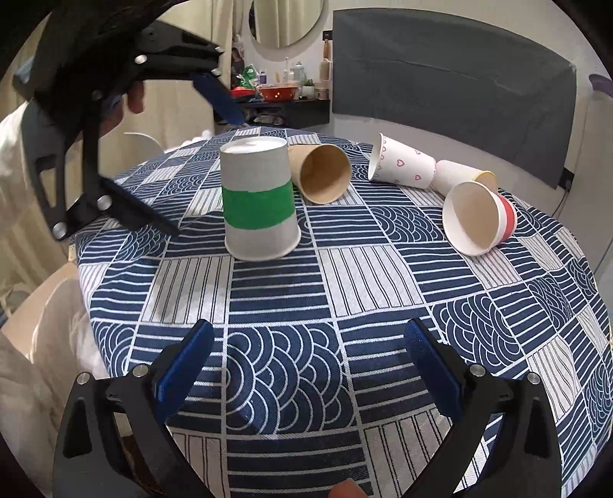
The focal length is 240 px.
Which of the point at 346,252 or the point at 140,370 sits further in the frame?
the point at 346,252

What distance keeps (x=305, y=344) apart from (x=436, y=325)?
9.4cm

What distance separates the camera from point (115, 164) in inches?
34.35

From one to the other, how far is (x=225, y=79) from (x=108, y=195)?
1548 millimetres

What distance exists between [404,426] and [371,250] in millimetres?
148

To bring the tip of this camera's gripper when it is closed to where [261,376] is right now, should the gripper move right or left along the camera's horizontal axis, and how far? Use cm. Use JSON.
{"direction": "left", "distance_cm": 2.6}

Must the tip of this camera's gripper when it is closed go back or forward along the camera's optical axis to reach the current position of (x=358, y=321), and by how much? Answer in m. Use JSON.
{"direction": "forward", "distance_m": 0.021}

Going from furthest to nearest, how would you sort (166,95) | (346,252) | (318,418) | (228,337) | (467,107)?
(166,95) > (467,107) > (346,252) > (228,337) > (318,418)

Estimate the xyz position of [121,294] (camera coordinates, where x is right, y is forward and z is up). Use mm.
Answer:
(-162, 159, -35)

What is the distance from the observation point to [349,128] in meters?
1.05

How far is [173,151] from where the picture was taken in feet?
1.66

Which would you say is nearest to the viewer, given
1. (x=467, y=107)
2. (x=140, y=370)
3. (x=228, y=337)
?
(x=140, y=370)

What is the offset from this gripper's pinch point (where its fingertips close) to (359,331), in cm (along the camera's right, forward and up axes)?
(3.4, 1.5, -1.3)

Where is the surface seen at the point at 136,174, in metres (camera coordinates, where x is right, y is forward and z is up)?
(-0.373, 0.400, 0.177)

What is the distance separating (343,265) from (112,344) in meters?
0.20

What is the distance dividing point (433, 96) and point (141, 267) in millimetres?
1078

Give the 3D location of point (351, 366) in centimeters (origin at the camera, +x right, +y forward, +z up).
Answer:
(2.7, 12.5, -6.5)

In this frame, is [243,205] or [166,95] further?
[166,95]

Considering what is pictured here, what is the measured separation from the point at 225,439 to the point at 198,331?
0.06 metres

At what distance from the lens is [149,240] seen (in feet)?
0.71

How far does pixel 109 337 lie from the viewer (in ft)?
0.41

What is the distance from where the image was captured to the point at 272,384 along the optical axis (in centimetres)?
11.7

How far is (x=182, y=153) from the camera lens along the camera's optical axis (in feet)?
1.59

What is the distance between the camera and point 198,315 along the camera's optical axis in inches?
5.96

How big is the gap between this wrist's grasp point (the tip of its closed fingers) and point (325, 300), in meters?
0.04

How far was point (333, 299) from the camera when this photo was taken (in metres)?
0.17

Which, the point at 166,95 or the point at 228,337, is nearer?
the point at 228,337
